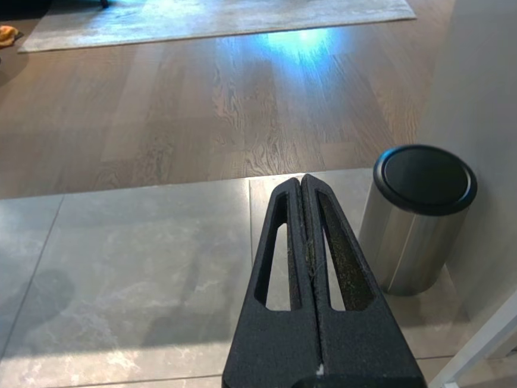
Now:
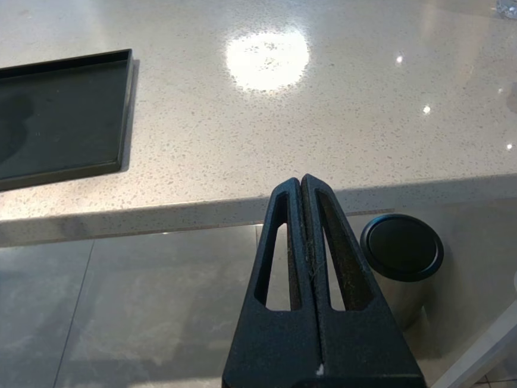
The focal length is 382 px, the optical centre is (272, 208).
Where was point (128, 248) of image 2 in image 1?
[101, 203]
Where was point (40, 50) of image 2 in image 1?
out of view
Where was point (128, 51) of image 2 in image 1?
out of view
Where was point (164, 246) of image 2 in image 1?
[143, 201]
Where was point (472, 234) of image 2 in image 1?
[516, 151]
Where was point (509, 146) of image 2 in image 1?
out of view
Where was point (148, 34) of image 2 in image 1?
out of view
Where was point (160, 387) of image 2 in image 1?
[129, 354]
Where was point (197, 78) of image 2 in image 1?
out of view
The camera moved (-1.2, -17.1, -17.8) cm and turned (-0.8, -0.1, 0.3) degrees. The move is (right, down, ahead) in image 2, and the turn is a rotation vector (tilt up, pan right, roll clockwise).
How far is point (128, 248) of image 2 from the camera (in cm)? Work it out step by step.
In image 1: (101, 203)
Lens distortion: small
Corrected for the turn = (101, 203) rotated by (0.8, 0.1, -0.3) degrees = (102, 199)
Disparity in y = 199 - 248 = -49 px
Pixels from centre = 199 - 208 = -9 px
Depth = (focal length * move down - pixels from centre * move ahead) / disparity = (382 * (-17.1) - (-9) * (-17.8)) / (-49) = (-6532.2 - 160.2) / (-49) = -6692.4 / (-49) = 136.6 cm
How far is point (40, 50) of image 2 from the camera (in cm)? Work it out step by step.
In image 1: out of view, so can't triangulate
Depth by eye ≈ 60.7 cm
